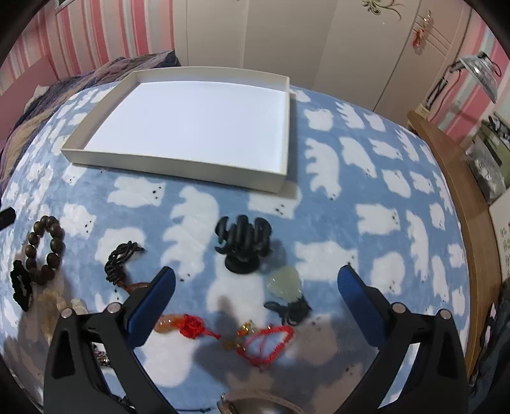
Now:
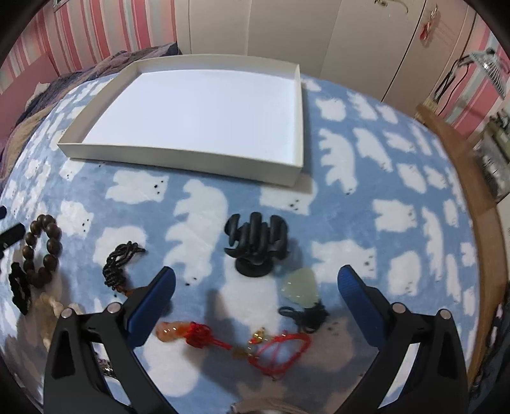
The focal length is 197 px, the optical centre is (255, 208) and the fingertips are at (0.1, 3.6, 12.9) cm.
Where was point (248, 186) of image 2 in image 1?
[238, 193]
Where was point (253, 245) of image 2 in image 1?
[240, 244]
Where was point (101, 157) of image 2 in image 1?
[103, 163]
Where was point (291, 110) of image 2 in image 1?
[280, 121]
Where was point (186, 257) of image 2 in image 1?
[182, 256]
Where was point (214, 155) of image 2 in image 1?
[207, 164]
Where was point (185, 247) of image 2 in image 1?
[181, 247]
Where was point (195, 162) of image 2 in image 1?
[190, 170]
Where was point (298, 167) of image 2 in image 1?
[283, 174]
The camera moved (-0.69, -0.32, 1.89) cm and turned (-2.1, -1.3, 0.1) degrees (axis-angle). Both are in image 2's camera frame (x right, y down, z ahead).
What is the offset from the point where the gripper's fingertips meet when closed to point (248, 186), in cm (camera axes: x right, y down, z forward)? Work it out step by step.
Same point in image 1: (238, 193)
Lens distortion: small
Corrected for the turn = (238, 193) rotated by (2.1, 1.3, -0.1) degrees = (242, 186)
Parallax in x = 242 - 248 = -6 px, too small to triangulate
Estimated depth: about 19.1 cm
Right of the camera = (x - centre x) * depth / focal length = (248 - 255) * 19.1 / 197 = -0.7 cm
Down from the camera = (y - centre y) * depth / focal length = (186 - 208) * 19.1 / 197 = -2.1 cm
Offset = (right, down, depth) - fingertips = (-0.7, -2.1, 19.1) - (0.1, 3.6, 12.9) = (-0.8, -5.7, 6.2) cm
Between the fingers? no
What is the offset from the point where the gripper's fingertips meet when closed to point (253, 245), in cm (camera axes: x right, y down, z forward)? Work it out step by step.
Same point in image 1: (240, 244)
Lens distortion: small
Corrected for the turn = (240, 244) rotated by (2.1, 1.3, -0.1) degrees = (245, 237)
Parallax in x = 245 - 253 = -8 px, too small to triangulate
Estimated depth: about 12.5 cm
Right of the camera = (x - centre x) * depth / focal length = (253 - 255) * 12.5 / 197 = -0.1 cm
Down from the camera = (y - centre y) * depth / focal length = (245 - 208) * 12.5 / 197 = 2.3 cm
Offset = (right, down, depth) - fingertips = (-0.1, 2.3, 12.5) - (0.1, 3.6, 12.9) = (-0.2, -1.3, -0.4) cm
Between the fingers? maybe
